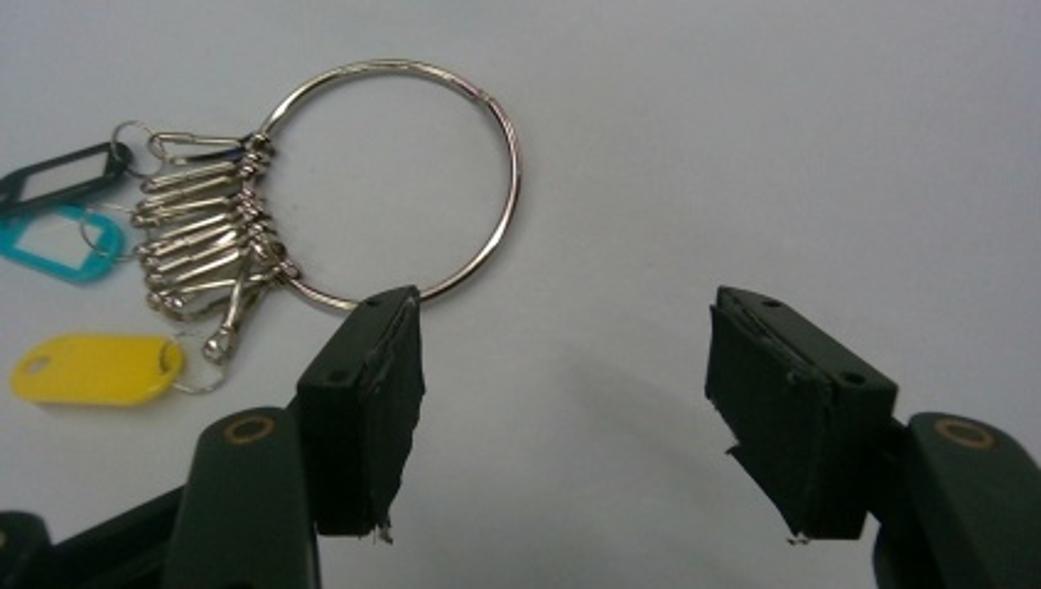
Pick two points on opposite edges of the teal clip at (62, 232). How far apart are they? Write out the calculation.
Actual size ≈ 2.3 cm
Endpoints: (48, 274), (71, 207)
Apparent size = √((71 - 48)² + (274 - 207)²) = 71 px
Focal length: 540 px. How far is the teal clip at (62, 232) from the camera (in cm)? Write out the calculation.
Distance from the camera = focal length · actual size / apparent size = 540 · 2.3 / 71 = 17.5 cm
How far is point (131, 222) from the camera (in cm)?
15.9
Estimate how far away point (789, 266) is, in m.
0.152
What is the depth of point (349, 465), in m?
0.068
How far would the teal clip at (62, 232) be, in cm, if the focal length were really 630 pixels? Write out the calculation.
Distance from the camera = focal length · actual size / apparent size = 630 · 2.3 / 71 = 20.4 cm
